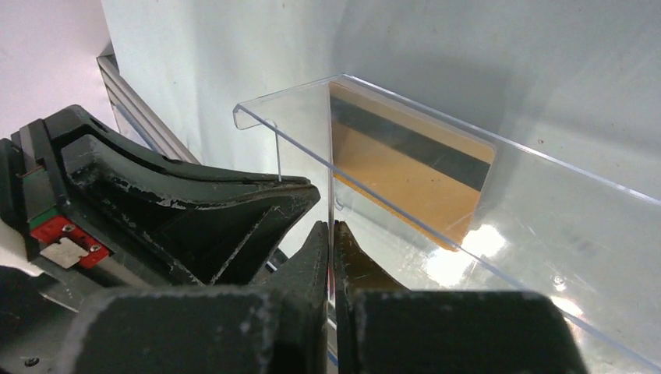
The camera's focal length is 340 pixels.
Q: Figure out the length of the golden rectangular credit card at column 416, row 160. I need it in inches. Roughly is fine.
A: 3 inches
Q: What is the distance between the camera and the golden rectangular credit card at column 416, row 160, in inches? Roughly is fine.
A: 6 inches
